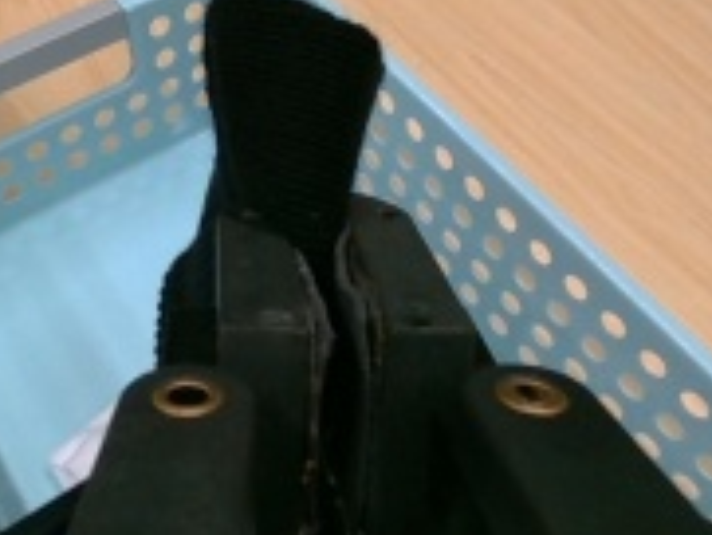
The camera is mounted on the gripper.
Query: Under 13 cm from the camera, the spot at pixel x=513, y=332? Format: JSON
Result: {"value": false}
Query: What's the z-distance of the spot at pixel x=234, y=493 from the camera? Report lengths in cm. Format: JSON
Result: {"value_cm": 6.1}
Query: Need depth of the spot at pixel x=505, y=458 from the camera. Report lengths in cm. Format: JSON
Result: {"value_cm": 6.8}
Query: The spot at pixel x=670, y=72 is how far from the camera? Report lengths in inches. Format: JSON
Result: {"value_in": 16.7}
